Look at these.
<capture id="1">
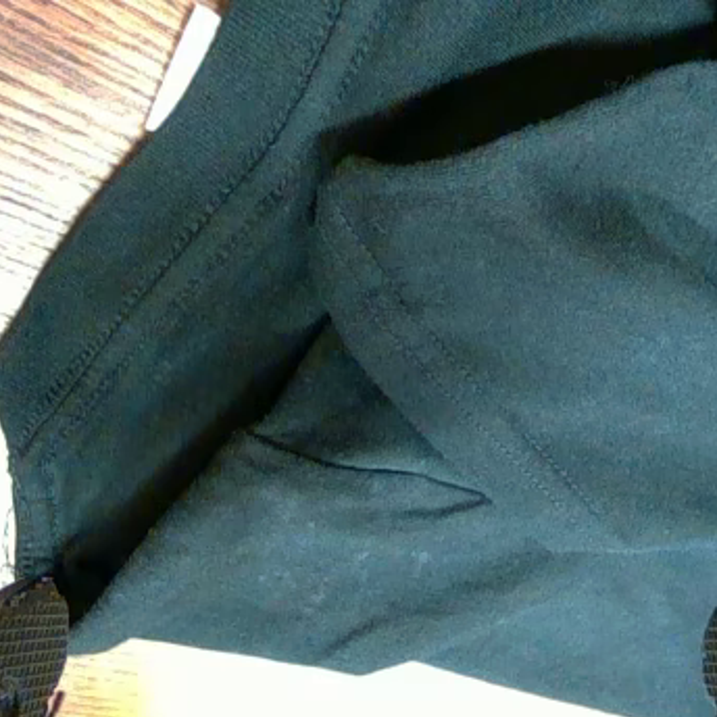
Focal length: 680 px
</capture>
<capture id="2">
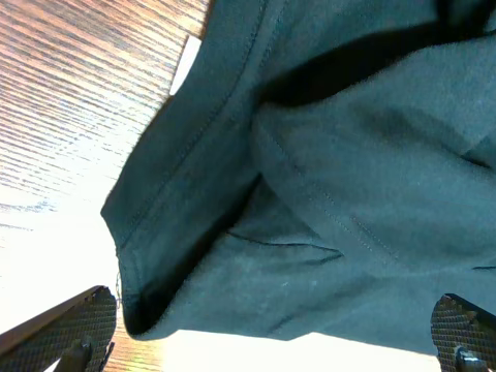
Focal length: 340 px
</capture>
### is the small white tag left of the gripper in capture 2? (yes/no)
yes

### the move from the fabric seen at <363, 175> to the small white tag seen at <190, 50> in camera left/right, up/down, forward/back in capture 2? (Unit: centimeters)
left: 7.5 cm, up: 5.0 cm, back: 2.1 cm

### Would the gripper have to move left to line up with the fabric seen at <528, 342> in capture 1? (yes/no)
no

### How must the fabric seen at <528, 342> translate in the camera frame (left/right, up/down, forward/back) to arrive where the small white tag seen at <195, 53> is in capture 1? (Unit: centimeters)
left: 6.9 cm, up: 5.6 cm, back: 2.0 cm

